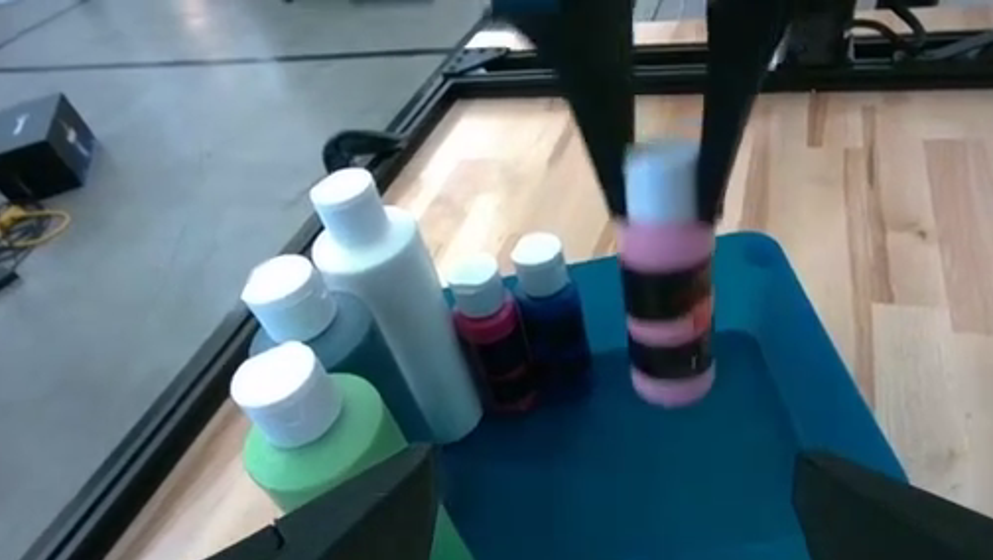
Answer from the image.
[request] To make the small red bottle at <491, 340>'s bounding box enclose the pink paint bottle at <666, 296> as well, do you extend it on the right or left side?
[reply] right
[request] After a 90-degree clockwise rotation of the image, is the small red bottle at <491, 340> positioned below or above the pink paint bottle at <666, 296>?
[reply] above
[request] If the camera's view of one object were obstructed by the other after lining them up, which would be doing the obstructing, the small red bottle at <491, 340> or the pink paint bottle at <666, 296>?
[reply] the pink paint bottle
